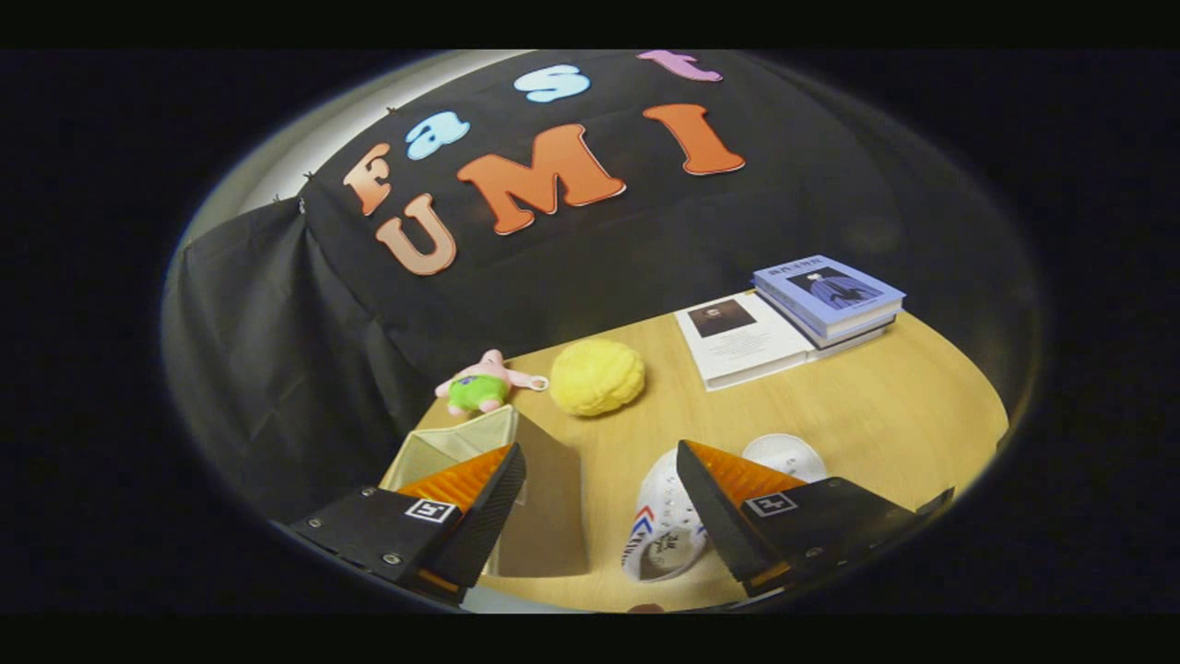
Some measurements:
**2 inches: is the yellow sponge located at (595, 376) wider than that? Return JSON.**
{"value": true}

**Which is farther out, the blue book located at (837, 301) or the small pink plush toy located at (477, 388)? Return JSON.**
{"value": "small pink plush toy"}

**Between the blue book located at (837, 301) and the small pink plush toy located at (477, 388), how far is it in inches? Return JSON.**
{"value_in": 25.7}

